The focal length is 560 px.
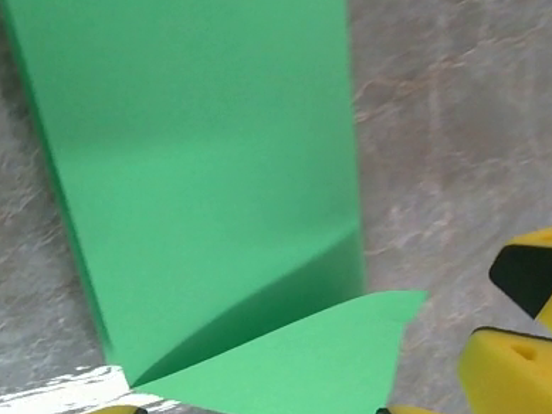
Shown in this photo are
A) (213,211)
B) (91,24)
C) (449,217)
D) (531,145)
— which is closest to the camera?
(91,24)

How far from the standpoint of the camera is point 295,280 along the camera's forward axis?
0.18 m

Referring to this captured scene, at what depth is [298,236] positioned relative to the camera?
0.17 metres

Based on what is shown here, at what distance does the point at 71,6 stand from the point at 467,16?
150 millimetres

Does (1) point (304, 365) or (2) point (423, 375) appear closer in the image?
(1) point (304, 365)

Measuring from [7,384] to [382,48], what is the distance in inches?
5.78

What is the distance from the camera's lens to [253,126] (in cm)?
15.6

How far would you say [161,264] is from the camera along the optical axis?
0.474 ft

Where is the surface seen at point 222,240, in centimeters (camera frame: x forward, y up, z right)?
(15.5, -0.9, -1.5)

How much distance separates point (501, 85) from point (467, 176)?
41 millimetres

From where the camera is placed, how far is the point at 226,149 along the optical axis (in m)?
0.15

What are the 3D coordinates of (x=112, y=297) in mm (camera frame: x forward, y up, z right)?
(138, -23, -41)

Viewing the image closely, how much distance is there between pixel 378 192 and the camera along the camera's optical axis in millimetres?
198

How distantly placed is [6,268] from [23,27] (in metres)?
0.05

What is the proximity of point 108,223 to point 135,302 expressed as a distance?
0.075ft

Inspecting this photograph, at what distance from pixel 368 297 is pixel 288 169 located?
0.179 ft

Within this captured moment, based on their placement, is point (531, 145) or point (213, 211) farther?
point (531, 145)

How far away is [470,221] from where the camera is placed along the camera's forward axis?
0.797 ft

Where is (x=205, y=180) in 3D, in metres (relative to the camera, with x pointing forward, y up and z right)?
(0.148, 0.007, -0.019)

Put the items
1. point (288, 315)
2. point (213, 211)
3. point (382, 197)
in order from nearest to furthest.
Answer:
1. point (213, 211)
2. point (288, 315)
3. point (382, 197)

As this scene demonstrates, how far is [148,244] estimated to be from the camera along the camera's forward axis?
14.1 centimetres

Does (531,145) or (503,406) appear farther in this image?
(531,145)

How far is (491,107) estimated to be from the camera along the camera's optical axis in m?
0.23
